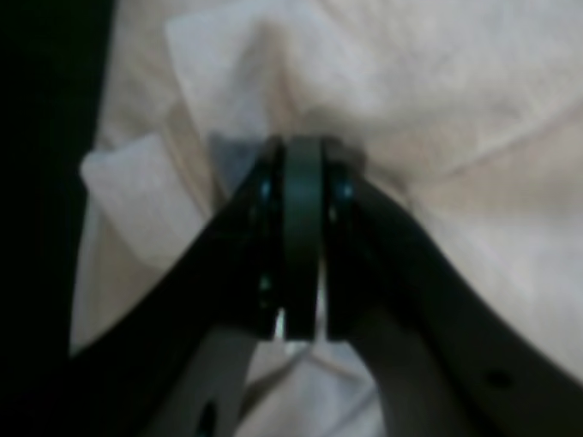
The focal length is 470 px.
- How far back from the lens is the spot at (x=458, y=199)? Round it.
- 14 cm
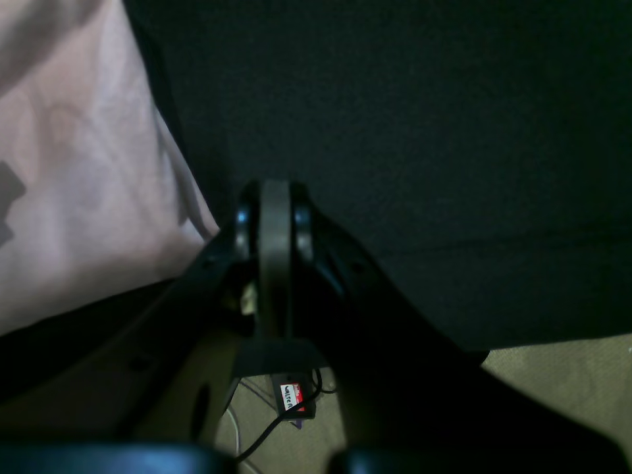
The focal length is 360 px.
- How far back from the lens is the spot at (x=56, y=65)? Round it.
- 19 cm
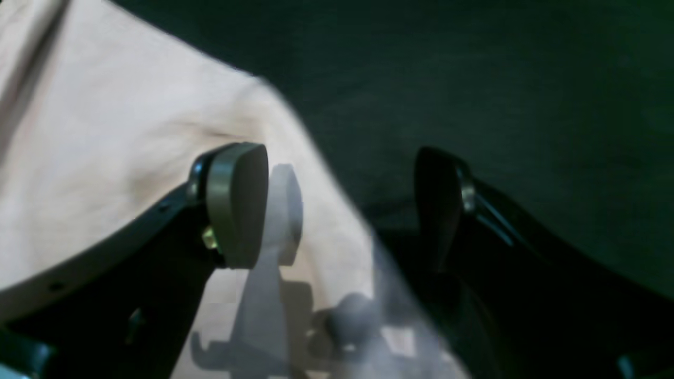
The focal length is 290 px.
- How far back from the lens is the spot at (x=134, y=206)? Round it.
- 15 cm
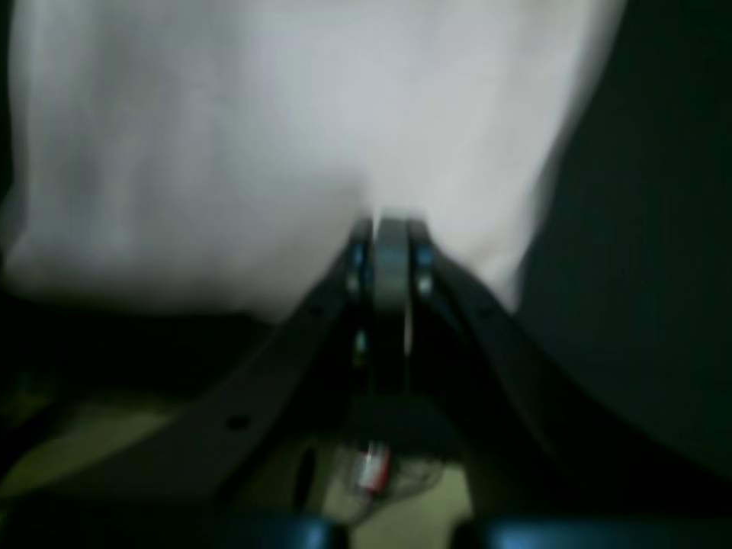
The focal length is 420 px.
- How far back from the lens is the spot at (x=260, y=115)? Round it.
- 19 cm
